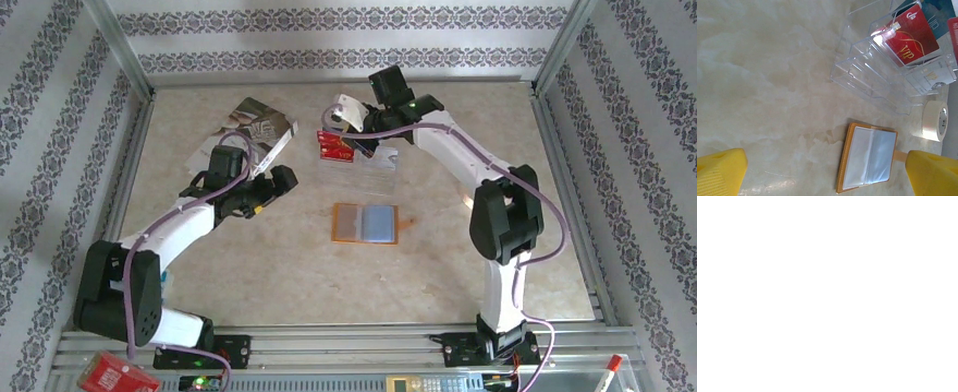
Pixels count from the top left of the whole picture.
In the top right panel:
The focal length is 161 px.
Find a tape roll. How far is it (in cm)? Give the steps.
Pixel: (935, 120)
Endpoints: (933, 140), (936, 100)
Size in the image = √((936 - 933)² + (140 - 100)²) = 40 px
Real size ≈ 11.3 cm
Distance from the camera = focal length · real size / size in the image = 161 · 11.3 / 40 = 45.5 cm
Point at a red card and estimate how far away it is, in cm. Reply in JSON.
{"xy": [911, 38], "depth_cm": 19.3}
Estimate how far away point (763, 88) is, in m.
0.159
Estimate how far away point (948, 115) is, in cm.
66.1
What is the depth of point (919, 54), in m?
0.216
